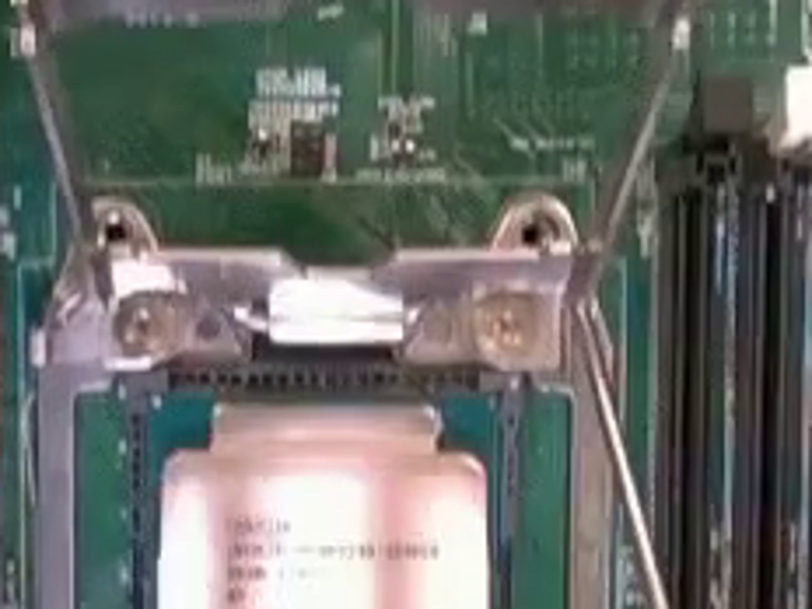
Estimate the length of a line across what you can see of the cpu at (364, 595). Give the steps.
Physical size ≈ 4.3 cm
Opposite edges: (159, 595), (488, 595)
Size in the image = 488 - 159 = 329 px
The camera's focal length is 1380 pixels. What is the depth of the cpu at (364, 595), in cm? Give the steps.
Depth = focal length * physical size / size in the image = 1380 * 4.3 / 329 = 18.0 cm
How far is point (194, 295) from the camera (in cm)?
18.0
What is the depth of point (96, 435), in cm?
18.7
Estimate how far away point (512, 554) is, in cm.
18.2
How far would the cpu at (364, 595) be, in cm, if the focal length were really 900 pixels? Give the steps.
Depth = focal length * physical size / size in the image = 900 * 4.3 / 329 = 11.8 cm
